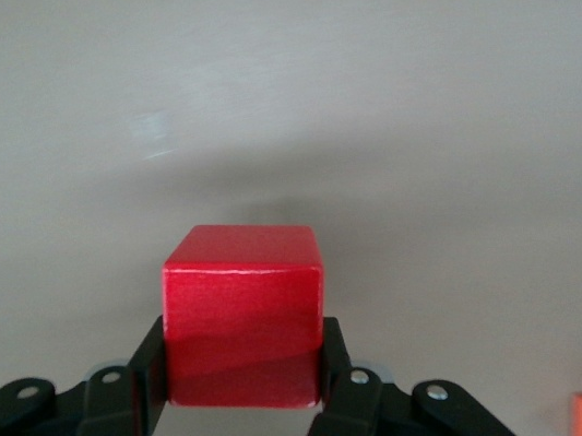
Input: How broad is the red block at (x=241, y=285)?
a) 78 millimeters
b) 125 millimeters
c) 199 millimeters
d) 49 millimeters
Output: d
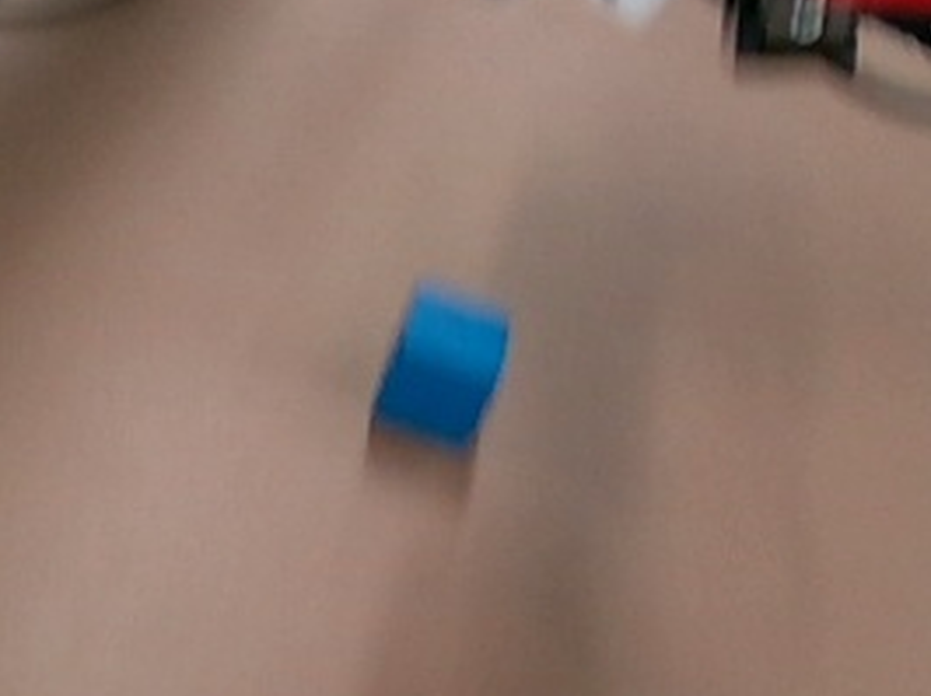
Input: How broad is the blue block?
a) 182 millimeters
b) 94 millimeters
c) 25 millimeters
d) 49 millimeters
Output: d
